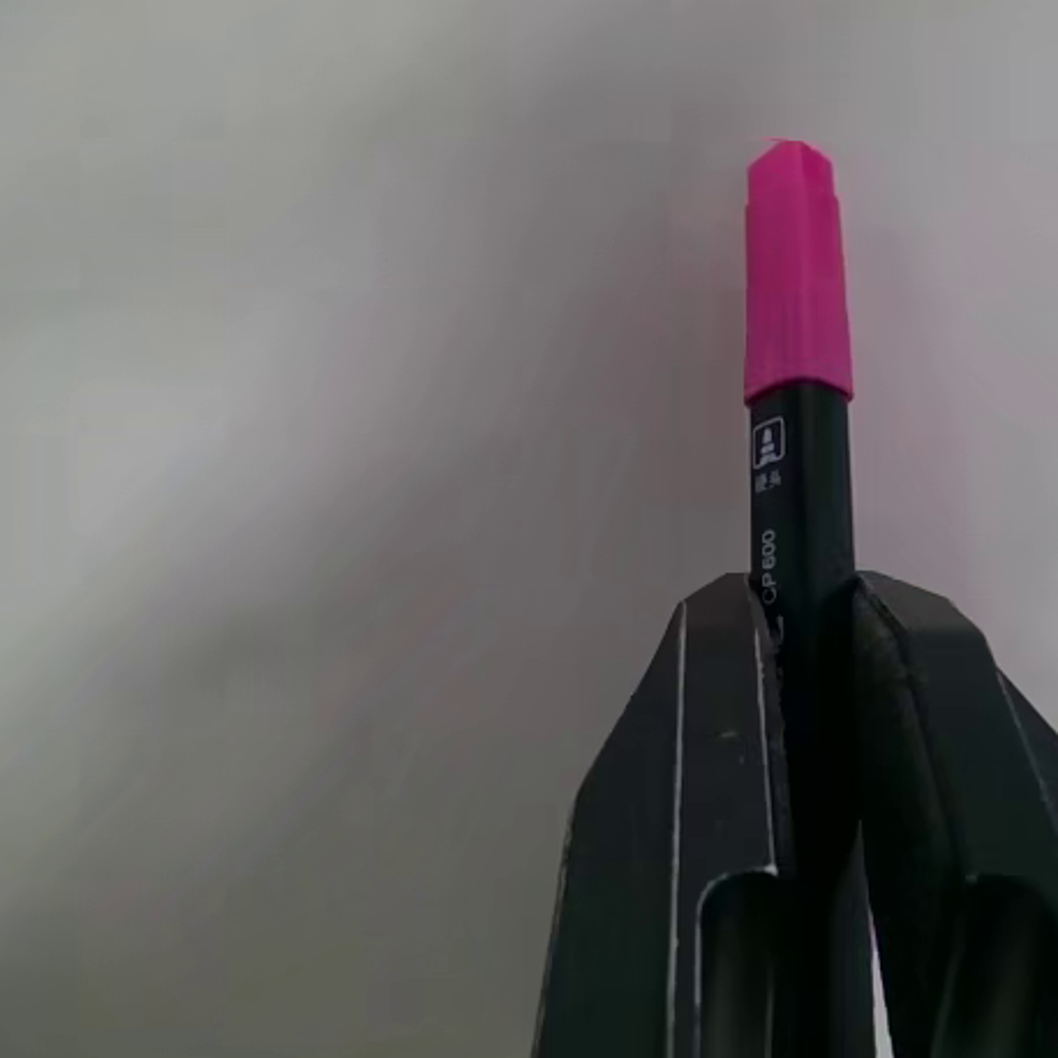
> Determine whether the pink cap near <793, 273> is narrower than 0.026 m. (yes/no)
yes
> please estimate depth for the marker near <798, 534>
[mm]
around 95 mm
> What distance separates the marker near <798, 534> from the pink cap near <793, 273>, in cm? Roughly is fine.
around 3 cm
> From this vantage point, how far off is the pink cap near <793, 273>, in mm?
around 102 mm
